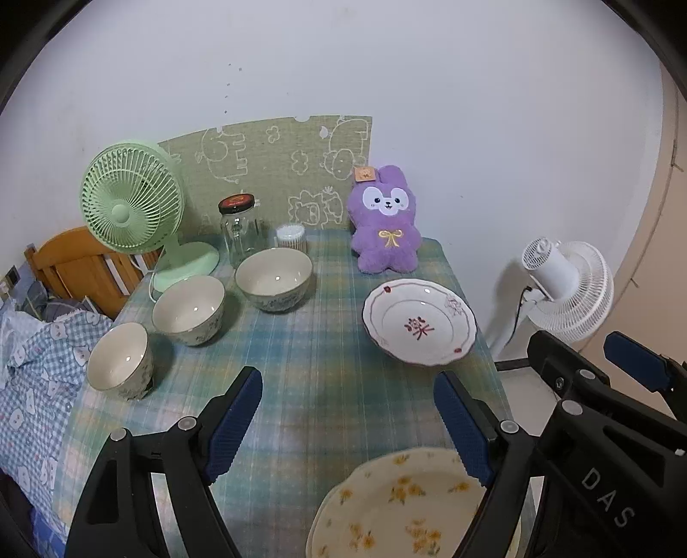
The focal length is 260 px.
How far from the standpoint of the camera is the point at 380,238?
0.47 meters

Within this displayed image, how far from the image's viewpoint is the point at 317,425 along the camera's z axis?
289 millimetres

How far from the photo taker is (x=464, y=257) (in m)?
0.67

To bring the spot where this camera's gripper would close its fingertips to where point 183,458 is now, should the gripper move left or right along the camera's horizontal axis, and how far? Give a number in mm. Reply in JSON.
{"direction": "left", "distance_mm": 47}

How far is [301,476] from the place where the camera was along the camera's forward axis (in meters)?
0.24

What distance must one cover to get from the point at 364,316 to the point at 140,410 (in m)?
0.37

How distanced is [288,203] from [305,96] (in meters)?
0.25

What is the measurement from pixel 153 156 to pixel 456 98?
563 millimetres

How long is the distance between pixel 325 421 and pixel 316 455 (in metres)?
0.05

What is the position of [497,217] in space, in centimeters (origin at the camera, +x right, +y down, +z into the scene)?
(39.1, -21.2, 58.2)

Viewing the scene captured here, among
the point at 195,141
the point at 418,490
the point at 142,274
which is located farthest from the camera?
the point at 142,274

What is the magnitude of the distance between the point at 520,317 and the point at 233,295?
0.69 metres

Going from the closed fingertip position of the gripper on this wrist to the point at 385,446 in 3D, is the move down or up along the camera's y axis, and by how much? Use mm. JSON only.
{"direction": "down", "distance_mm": 135}

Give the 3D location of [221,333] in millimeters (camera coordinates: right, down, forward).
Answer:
(-202, 54, 390)

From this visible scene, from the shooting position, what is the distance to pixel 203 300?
38.2cm

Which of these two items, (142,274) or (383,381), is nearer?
(383,381)

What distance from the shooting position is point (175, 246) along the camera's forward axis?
0.47 meters

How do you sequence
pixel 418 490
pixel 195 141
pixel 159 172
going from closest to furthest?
pixel 418 490 < pixel 159 172 < pixel 195 141

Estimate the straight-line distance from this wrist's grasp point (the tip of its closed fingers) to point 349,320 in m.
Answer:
0.29

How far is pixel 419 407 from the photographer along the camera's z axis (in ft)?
1.01

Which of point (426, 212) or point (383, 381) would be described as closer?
point (383, 381)

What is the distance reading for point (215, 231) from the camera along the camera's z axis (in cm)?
59.8

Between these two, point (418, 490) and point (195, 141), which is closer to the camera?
point (418, 490)

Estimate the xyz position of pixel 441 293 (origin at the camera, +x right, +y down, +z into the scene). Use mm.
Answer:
(160, -10, 427)

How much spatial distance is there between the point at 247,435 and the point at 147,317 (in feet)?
1.06

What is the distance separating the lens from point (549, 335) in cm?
9.4

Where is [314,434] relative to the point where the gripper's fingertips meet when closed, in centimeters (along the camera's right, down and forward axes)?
(-3.7, 12.4, 15.0)
